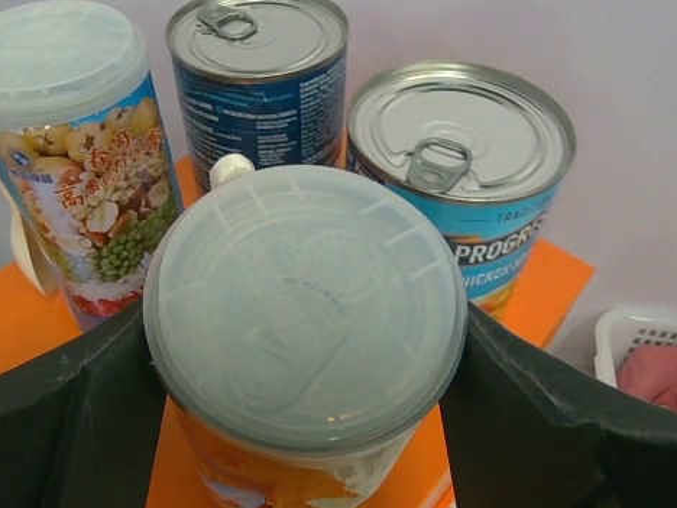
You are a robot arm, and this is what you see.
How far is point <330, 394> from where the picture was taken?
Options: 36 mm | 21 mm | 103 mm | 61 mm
103 mm
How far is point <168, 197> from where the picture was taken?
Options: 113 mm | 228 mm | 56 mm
228 mm
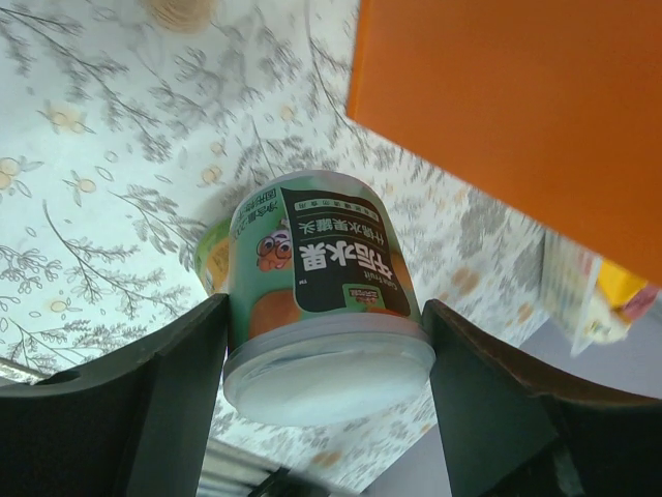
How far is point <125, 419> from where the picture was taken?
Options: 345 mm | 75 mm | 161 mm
75 mm
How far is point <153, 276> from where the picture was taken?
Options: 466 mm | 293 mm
293 mm
